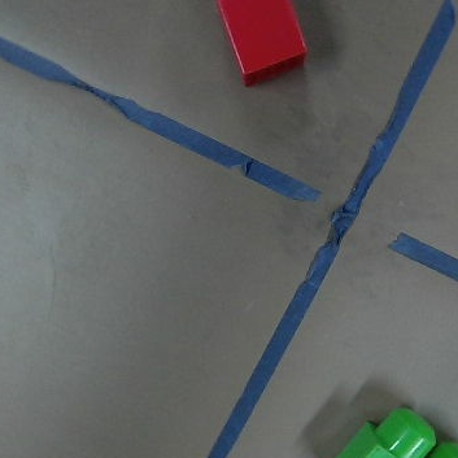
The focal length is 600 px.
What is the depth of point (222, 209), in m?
0.320
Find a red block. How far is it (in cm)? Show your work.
Position in the image: (260, 16)
Opposite edges: (229, 39), (296, 17)
Apparent size = sqrt((296 - 229)**2 + (39 - 17)**2) = 71 px
True size ~ 3.1 cm
Depth = focal length * true size / apparent size = 600 * 3.1 / 71 = 26.2 cm
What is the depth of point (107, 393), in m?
0.347
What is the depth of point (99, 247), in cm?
33.0
